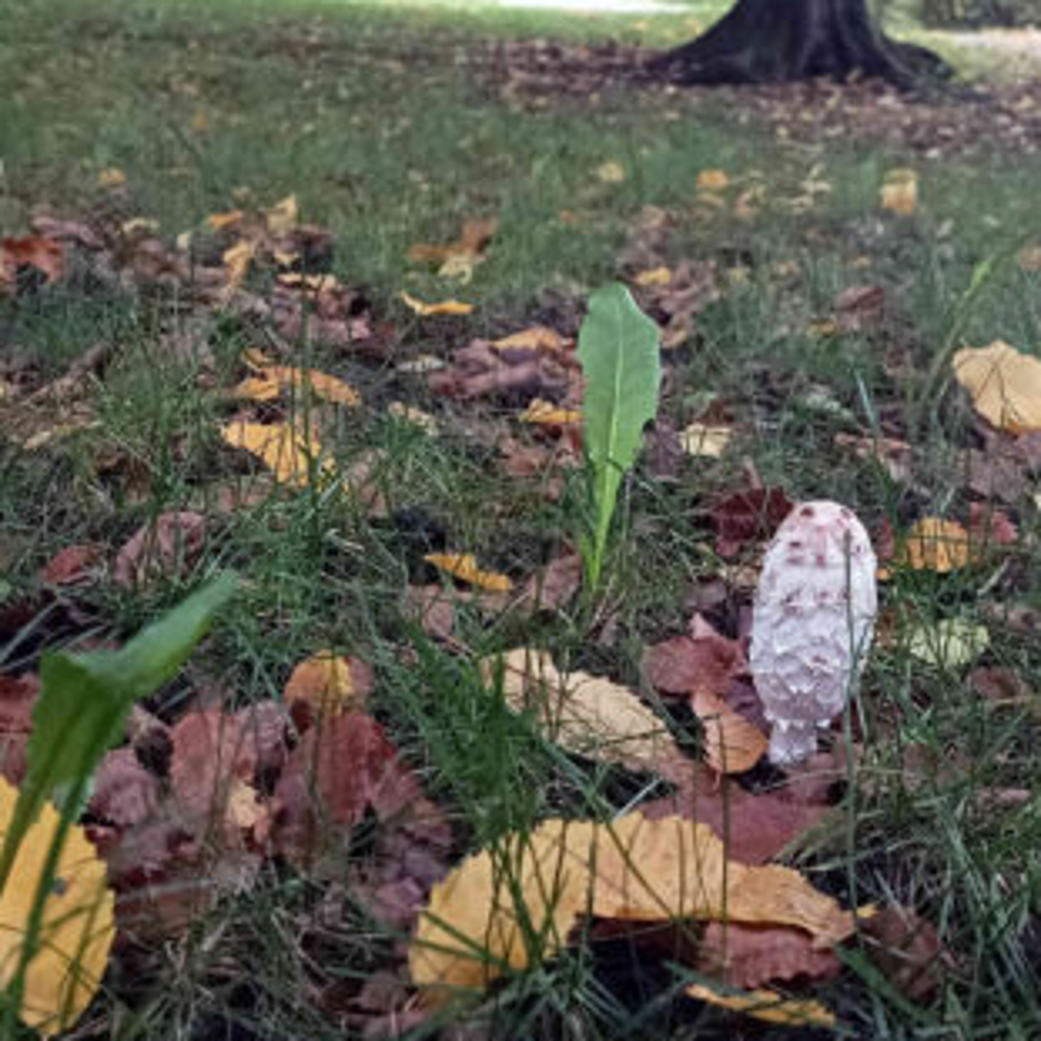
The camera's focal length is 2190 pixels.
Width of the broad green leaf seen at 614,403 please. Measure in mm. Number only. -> 23
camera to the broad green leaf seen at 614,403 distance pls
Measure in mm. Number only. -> 672
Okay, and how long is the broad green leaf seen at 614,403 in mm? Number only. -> 92
